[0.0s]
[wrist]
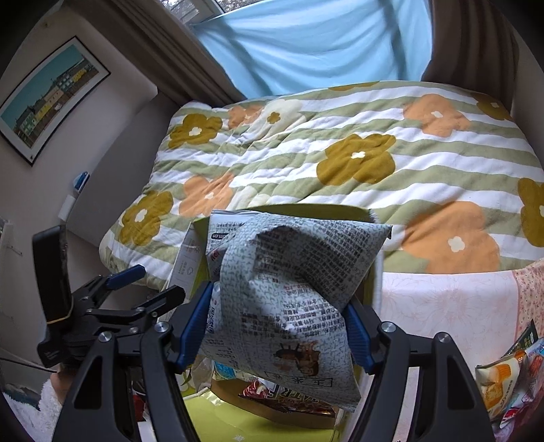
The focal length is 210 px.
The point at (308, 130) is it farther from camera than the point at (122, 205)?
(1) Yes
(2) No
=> (2)
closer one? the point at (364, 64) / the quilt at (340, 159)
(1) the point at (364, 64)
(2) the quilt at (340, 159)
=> (2)
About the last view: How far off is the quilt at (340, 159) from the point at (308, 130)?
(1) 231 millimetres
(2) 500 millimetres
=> (1)
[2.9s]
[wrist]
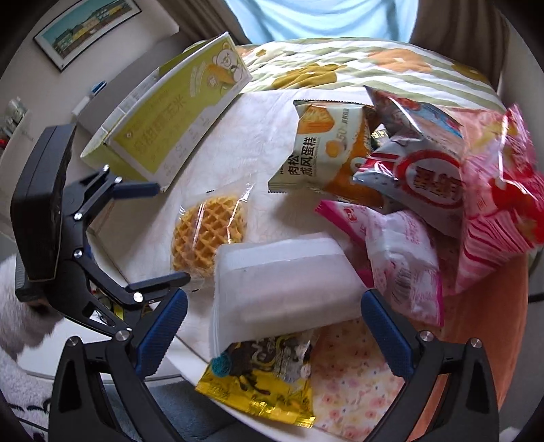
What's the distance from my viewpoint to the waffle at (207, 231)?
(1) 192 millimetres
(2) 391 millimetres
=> (1)
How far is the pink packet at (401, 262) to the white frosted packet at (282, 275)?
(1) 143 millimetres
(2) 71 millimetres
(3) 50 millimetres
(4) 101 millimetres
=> (2)
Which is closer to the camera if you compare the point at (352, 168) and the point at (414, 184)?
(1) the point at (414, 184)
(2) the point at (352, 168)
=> (1)
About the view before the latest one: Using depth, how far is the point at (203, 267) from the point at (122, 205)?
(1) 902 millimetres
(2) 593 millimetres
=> (1)
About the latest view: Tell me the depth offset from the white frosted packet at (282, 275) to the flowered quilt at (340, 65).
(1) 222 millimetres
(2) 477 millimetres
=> (2)
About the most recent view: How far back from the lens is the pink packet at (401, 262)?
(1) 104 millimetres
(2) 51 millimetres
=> (1)
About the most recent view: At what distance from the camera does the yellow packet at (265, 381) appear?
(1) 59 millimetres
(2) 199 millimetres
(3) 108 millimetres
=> (3)
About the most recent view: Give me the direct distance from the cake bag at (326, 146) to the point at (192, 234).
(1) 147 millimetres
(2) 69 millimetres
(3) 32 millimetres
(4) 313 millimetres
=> (1)
